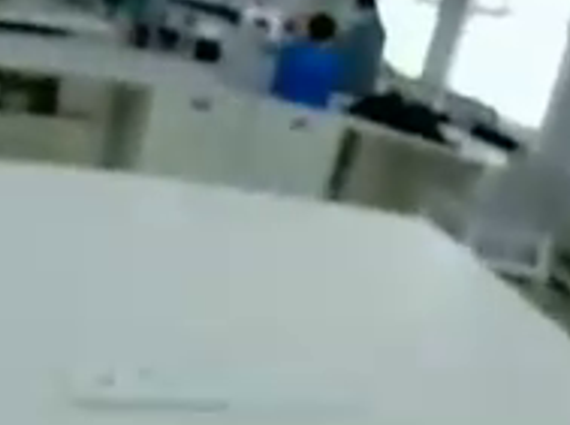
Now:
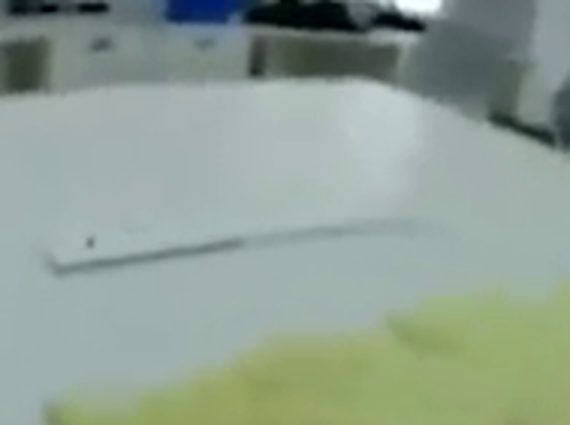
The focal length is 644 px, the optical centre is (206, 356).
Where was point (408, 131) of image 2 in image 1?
[439, 293]
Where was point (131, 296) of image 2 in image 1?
out of view
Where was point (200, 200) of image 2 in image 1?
[217, 351]
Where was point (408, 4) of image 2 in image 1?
[510, 117]
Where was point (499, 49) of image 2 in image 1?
out of view
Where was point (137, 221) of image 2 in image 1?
[157, 363]
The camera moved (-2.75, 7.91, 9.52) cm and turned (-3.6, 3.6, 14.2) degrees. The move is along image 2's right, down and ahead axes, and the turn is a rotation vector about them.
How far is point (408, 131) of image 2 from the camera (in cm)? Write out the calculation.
Match in image 1: (439, 293)
Lens distortion: too large to triangulate
Estimated depth ≈ 76.2 cm
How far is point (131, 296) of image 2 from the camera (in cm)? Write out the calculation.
Match in image 1: out of view, so can't triangulate
Estimated depth ≈ 33.9 cm
